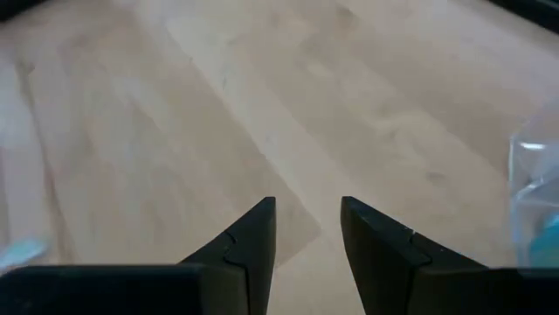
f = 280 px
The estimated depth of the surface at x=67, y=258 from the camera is 10 inches.
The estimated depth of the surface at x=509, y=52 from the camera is 11 inches.
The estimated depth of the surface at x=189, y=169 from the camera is 10 inches.
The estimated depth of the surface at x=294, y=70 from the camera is 12 inches.
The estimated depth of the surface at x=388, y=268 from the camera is 3 inches.
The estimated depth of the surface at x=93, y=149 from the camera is 12 inches.
